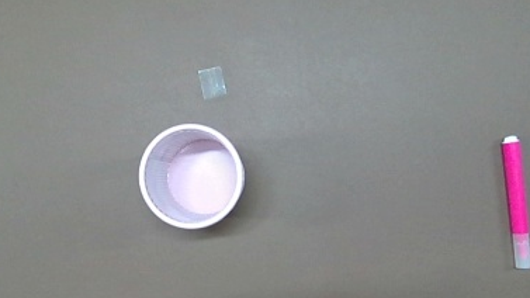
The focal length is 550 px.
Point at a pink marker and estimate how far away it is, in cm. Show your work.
Pixel: (512, 152)
Opposite edges: (510, 137), (524, 267)
Apparent span = sqrt((524 - 510)^2 + (267 - 137)^2) = 131 px
Real span ≈ 12.9 cm
Distance from the camera = focal length * real span / apparent span = 550 * 12.9 / 131 = 54.2 cm
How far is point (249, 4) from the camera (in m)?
0.530
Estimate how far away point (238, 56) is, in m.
0.536
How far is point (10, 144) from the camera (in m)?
0.563
